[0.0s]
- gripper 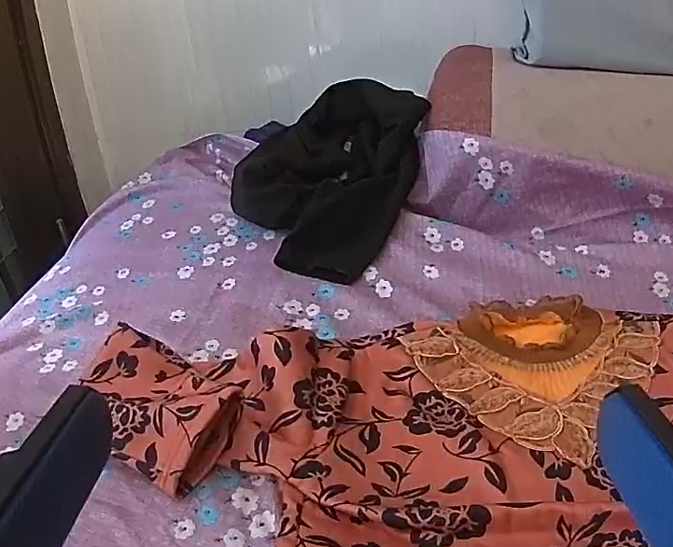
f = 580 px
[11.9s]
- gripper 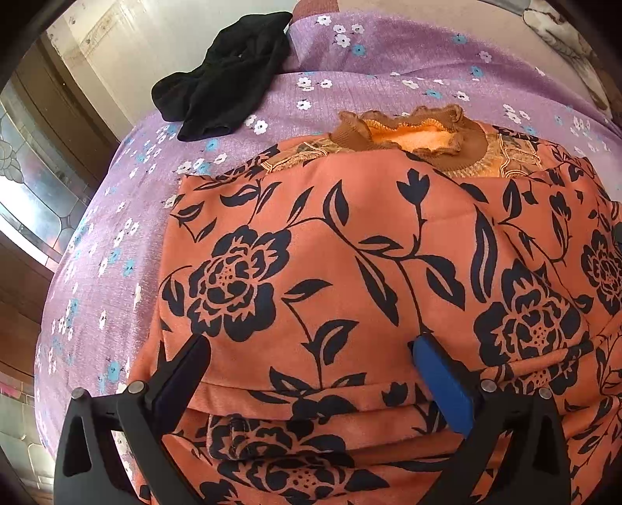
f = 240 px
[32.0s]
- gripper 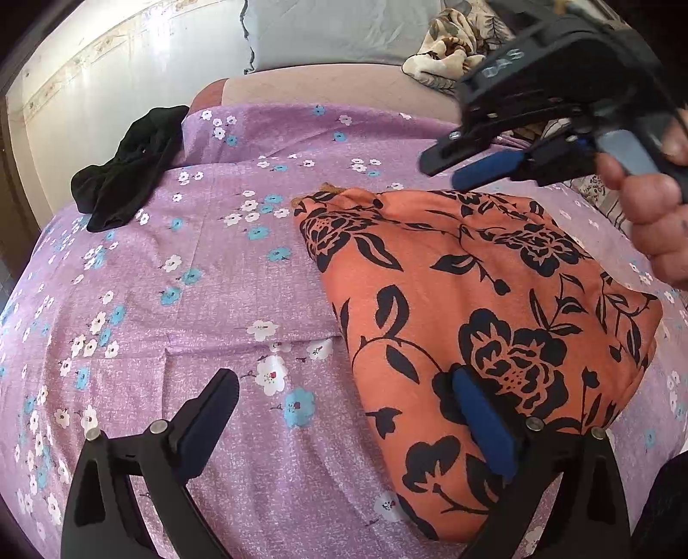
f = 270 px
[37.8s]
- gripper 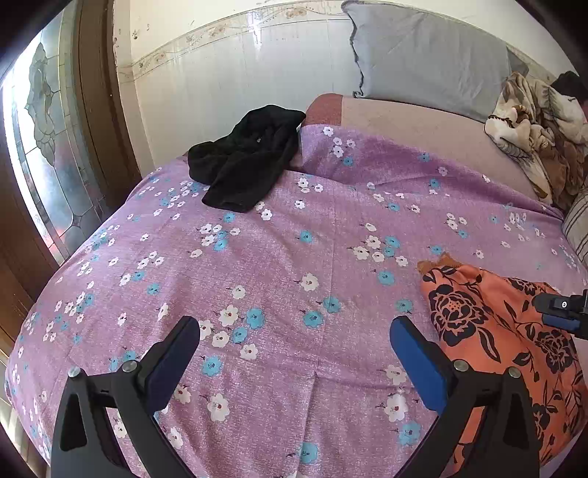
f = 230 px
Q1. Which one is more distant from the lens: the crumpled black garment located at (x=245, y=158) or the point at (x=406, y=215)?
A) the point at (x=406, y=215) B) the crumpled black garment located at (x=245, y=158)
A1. B

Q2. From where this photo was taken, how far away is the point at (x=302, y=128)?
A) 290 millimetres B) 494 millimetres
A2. B

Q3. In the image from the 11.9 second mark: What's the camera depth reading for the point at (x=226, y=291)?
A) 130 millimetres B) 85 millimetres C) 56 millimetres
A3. A

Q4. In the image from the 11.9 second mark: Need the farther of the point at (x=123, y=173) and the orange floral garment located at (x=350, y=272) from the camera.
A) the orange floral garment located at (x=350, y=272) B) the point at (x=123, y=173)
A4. B

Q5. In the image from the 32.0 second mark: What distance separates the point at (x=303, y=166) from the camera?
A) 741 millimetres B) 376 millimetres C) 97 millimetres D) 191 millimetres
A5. B

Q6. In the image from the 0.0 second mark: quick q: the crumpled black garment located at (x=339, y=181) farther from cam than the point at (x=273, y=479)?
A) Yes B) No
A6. A

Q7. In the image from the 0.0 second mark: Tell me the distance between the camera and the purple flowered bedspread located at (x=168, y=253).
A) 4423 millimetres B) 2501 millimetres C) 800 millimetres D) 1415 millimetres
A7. C

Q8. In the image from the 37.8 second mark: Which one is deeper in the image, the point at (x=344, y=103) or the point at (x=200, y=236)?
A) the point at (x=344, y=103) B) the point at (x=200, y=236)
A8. A

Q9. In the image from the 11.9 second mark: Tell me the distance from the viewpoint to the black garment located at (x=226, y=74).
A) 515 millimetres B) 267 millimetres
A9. B

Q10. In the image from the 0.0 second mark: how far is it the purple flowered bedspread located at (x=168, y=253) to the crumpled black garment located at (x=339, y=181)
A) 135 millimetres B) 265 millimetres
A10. B

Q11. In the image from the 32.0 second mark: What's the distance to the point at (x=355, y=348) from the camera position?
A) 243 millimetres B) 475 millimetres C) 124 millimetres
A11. C

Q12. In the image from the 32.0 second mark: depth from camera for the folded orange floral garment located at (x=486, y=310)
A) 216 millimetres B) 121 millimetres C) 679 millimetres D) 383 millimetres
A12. B

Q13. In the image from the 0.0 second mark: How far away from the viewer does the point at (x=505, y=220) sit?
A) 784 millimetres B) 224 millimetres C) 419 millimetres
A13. A

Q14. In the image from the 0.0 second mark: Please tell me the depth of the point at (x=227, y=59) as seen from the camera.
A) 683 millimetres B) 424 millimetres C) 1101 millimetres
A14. C

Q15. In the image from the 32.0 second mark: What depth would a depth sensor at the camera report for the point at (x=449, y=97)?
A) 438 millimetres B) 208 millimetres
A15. A

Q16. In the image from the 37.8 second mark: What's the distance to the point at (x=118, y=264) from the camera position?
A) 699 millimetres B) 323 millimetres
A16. B

